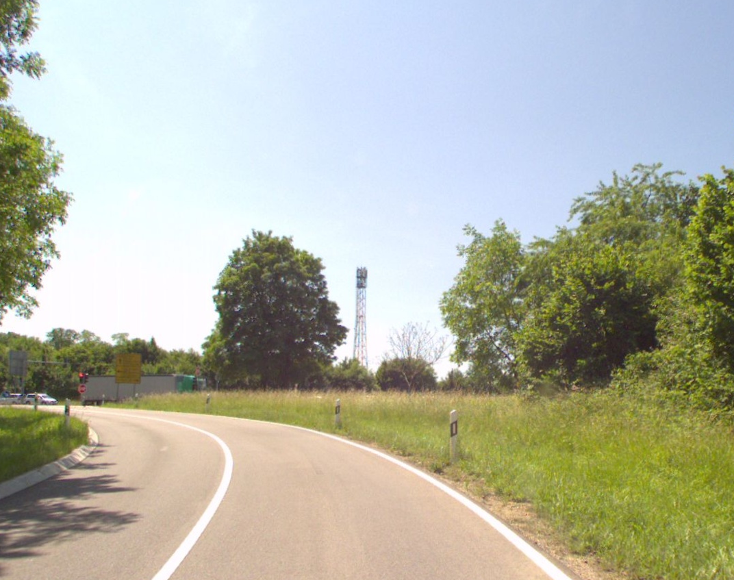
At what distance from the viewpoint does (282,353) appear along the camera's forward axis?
2160 inches

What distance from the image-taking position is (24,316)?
31.2 meters

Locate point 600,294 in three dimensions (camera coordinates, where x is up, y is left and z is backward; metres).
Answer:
(-0.17, -7.40, -20.53)

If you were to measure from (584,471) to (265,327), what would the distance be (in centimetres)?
4539

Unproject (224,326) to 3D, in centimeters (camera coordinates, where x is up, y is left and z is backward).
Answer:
(-312, 1139, -5539)

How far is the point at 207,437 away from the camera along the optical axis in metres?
18.6

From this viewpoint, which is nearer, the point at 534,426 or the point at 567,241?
the point at 534,426

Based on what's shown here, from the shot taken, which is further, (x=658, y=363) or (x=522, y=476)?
(x=658, y=363)

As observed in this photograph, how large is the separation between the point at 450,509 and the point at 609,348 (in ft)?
50.6

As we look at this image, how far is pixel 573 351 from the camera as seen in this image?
68.6ft

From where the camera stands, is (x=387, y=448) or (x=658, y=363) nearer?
(x=387, y=448)

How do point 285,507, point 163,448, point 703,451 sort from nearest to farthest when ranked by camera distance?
point 285,507 < point 703,451 < point 163,448

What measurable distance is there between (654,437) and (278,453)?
24.5 ft

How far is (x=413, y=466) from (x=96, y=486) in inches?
198

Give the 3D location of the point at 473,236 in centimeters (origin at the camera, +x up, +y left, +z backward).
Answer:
(239, -513, -3143)

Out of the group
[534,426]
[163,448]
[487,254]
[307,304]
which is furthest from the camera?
[307,304]

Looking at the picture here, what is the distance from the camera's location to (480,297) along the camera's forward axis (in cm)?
2837

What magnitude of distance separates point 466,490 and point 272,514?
111 inches

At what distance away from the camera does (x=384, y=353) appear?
37039mm

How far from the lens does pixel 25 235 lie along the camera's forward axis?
22754 millimetres

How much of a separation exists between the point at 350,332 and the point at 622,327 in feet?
136

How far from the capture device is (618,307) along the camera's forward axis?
66.7 feet

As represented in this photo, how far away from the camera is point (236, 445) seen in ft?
53.0
